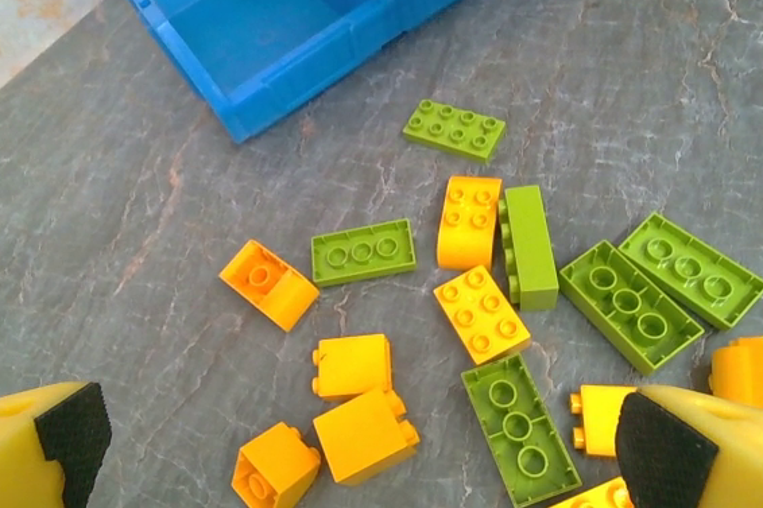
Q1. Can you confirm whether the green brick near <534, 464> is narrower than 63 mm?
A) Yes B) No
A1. A

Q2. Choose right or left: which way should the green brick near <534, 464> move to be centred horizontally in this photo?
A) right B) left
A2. B

